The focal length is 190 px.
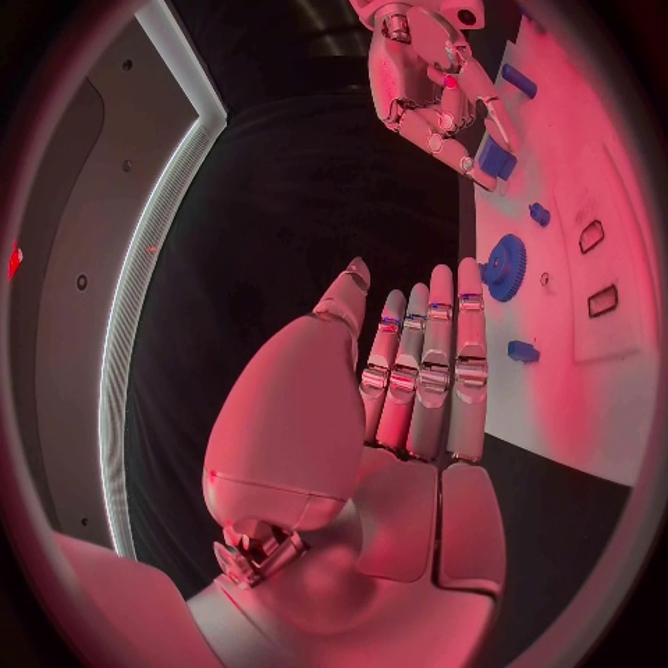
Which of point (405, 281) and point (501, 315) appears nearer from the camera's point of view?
point (501, 315)

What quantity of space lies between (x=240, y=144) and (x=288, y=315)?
38.76 inches

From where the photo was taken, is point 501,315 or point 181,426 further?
point 181,426

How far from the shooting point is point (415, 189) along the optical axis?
54.4 centimetres

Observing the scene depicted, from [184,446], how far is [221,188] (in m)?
1.002

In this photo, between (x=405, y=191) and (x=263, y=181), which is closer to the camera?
(x=405, y=191)

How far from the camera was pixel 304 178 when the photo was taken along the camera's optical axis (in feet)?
2.084

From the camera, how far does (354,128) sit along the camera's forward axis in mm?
631

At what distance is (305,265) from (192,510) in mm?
941

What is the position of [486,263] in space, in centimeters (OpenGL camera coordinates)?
(18.6, 7.1, -18.7)

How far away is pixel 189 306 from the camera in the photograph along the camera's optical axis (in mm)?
676

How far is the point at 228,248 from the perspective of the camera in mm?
669

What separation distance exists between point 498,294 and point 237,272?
0.749 m

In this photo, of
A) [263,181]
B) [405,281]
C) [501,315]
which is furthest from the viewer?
[263,181]

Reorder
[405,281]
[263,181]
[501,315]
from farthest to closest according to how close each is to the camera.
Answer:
[263,181], [405,281], [501,315]

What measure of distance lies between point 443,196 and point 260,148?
2.880 ft

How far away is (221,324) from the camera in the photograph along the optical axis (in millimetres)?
622

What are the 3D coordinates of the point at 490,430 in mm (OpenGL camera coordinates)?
(154, -78, -144)

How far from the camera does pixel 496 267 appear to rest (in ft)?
0.519

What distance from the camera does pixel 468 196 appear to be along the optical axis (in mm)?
273

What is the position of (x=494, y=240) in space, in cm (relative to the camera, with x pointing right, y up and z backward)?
(20.9, 10.1, -18.8)

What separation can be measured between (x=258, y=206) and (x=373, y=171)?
0.467 m

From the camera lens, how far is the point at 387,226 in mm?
547
